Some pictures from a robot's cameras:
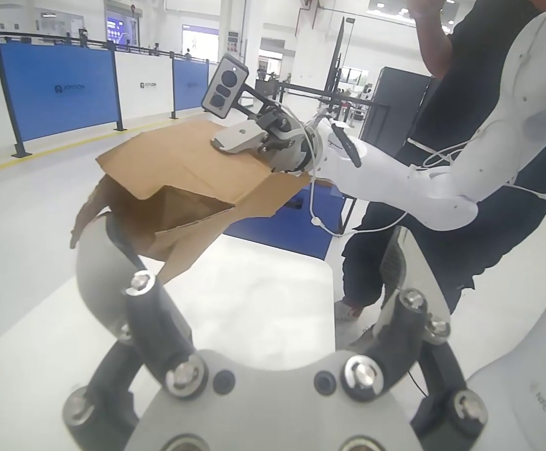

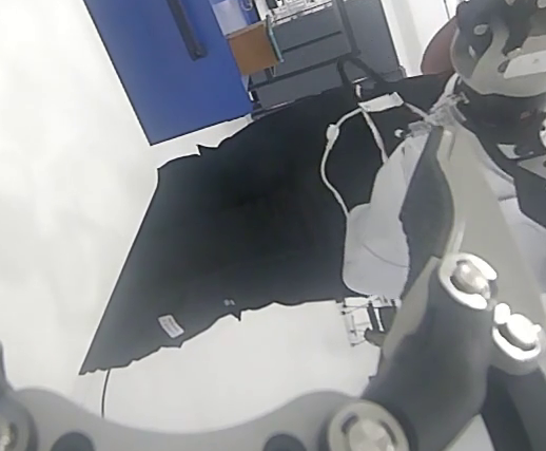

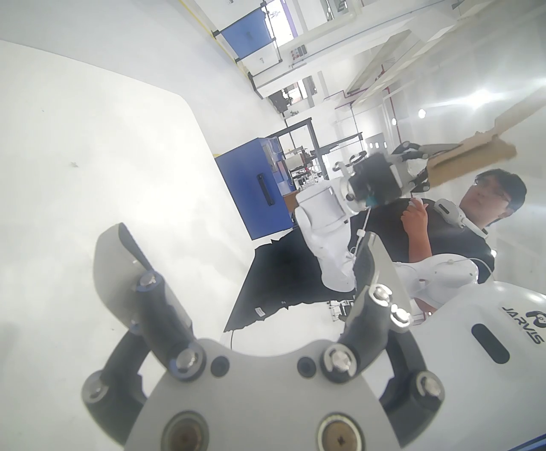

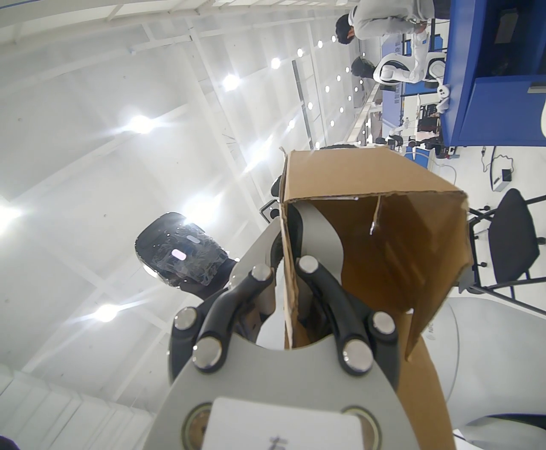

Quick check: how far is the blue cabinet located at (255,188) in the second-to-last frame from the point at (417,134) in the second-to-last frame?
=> About 694.6 cm.
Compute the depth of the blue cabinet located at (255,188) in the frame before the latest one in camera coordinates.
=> About 86.5 cm.
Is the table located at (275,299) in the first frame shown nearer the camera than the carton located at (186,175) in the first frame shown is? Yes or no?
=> No.
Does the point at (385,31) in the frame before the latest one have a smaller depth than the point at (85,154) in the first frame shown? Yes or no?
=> No.
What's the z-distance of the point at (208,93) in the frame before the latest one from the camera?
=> About 274.9 cm.
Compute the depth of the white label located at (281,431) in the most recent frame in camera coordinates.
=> About 4.4 cm.
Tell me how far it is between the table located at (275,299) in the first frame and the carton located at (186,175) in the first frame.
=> About 47.7 cm.
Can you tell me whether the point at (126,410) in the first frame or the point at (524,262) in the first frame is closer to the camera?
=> The point at (126,410) in the first frame.
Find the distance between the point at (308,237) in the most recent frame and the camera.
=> About 10.0 cm.
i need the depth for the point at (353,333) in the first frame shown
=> About 130.0 cm.
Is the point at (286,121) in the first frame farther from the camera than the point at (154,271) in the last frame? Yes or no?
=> No.
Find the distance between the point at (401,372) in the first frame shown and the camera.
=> About 6.3 cm.
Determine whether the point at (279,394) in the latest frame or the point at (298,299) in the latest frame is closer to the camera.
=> The point at (279,394) in the latest frame.
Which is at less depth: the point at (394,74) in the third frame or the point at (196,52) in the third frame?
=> The point at (196,52) in the third frame.
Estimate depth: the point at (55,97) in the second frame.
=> About 53.7 cm.
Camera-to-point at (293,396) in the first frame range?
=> About 5.7 cm.
